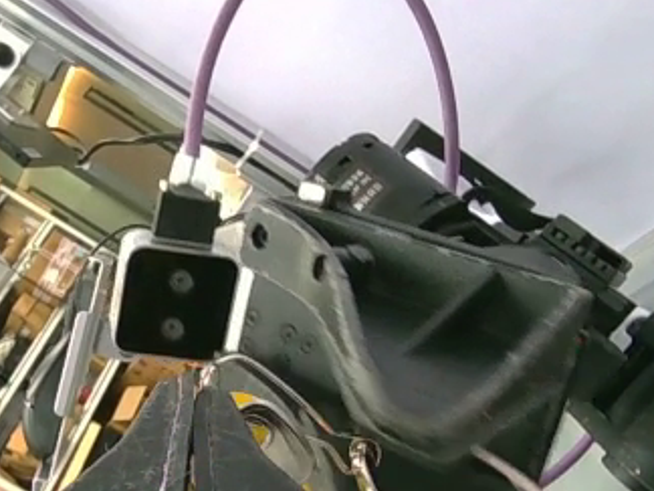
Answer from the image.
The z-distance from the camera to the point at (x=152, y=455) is 9.9 cm.
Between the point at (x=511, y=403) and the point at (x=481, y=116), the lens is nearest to the point at (x=511, y=403).
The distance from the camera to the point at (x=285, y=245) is 22.9 cm.
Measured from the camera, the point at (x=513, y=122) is 70.3 cm away.
